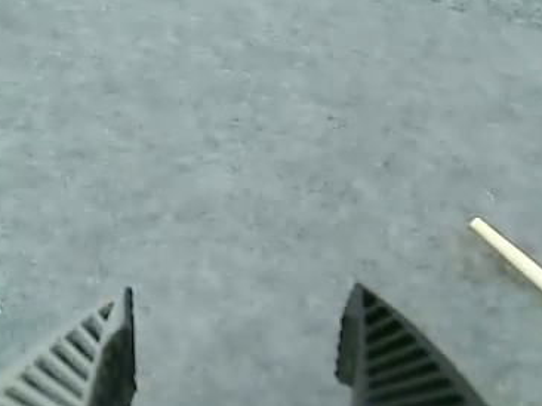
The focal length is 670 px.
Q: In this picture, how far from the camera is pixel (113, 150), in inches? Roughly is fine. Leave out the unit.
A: 10
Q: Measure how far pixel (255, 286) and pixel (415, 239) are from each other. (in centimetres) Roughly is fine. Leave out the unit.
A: 7
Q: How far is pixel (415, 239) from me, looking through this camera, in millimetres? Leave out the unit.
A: 257
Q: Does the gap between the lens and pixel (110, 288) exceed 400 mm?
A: no
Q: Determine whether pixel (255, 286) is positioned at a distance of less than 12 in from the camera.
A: yes
